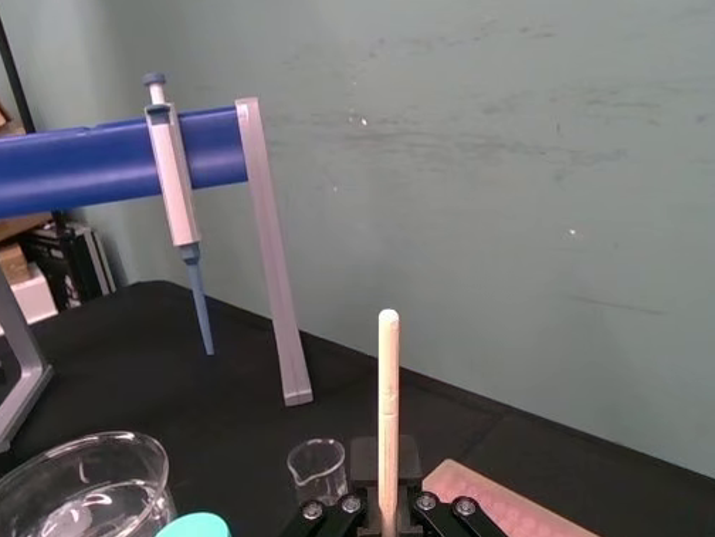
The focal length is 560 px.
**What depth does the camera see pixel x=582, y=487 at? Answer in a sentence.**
Looking through the camera, pixel x=582, y=487 is about 0.395 metres away.

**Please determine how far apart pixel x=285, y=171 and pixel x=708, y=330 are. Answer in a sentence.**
Pixel x=285, y=171 and pixel x=708, y=330 are 0.688 metres apart.

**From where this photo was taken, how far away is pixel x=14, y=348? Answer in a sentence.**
From the viewpoint of this photo, pixel x=14, y=348 is 0.590 metres away.

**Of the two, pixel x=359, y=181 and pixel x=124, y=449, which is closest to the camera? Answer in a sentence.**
When pixel x=359, y=181 and pixel x=124, y=449 are compared by distance to the camera, the closer is pixel x=124, y=449.

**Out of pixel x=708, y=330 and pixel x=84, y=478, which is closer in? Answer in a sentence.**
Pixel x=708, y=330 and pixel x=84, y=478 differ in depth, and the closer of them is pixel x=84, y=478.

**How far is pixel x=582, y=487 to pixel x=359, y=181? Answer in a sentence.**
The distance from pixel x=582, y=487 to pixel x=359, y=181 is 0.598 metres.

